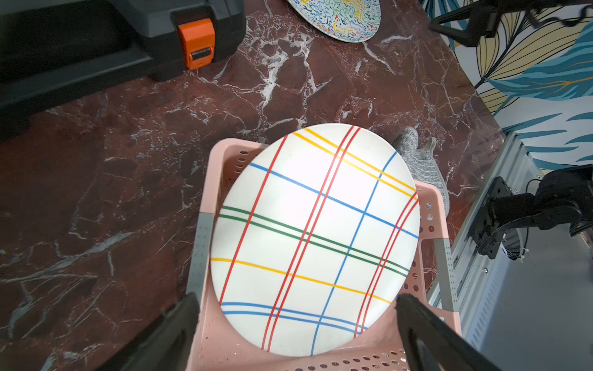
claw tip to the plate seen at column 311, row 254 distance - 5.6 in
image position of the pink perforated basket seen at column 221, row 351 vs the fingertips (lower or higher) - lower
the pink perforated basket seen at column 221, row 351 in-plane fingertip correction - 3.1 in left and 6.2 in down
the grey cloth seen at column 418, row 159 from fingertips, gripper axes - 8.5 in right, 1.5 in down and 11.0 in forward
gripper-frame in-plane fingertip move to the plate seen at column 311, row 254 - 0.7 in right and 3.3 in down
